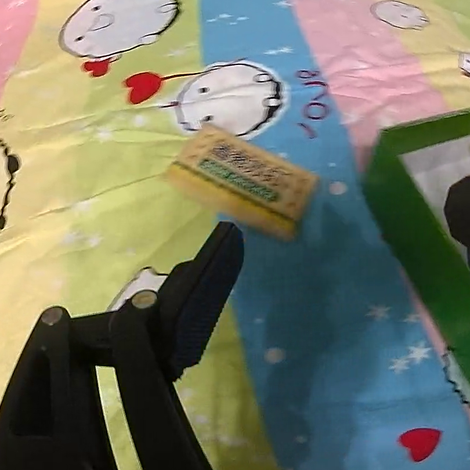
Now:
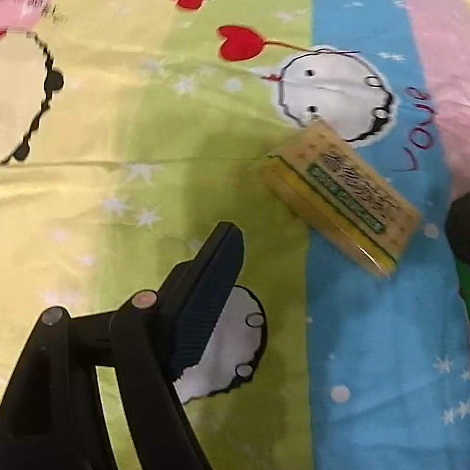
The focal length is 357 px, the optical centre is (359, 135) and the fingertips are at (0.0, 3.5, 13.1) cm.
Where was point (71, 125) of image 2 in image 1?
[31, 191]
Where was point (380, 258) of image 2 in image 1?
[279, 222]
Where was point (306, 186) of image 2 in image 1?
[202, 178]
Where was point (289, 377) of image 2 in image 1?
[223, 347]
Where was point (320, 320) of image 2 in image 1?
[240, 289]
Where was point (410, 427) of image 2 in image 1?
[360, 380]
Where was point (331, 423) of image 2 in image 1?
[273, 385]
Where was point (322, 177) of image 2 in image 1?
[213, 167]
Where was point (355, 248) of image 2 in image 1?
[255, 219]
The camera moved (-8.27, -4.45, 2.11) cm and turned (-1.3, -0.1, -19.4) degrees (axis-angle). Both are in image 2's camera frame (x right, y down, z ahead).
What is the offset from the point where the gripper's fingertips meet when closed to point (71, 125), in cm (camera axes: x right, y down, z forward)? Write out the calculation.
Same point in image 1: (31, 191)
Lens distortion: too large to triangulate
Estimated depth ≈ 17.7 cm
Right of the camera ≈ -18.9 cm
Down from the camera ≈ -0.6 cm
From the fingertips = (right, down, depth) - fingertips = (-18.9, -0.6, 17.7) - (0.0, 3.5, 13.1) = (-18.9, -4.1, 4.6) cm
Would the fingertips close on that exact spot? no
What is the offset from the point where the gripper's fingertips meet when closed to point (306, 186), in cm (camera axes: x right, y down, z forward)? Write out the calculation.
Same point in image 1: (202, 178)
Lens distortion: too large to triangulate
Estimated depth ≈ 21.4 cm
Right of the camera = (x - centre x) * depth / focal length = (306 - 359) * 21.4 / 357 = -3.2 cm
Down from the camera = (y - centre y) * depth / focal length = (186 - 135) * 21.4 / 357 = 3.1 cm
From the fingertips = (right, down, depth) - fingertips = (-3.2, 3.1, 21.4) - (0.0, 3.5, 13.1) = (-3.2, -0.4, 8.3) cm
Would the fingertips close on that exact spot? no
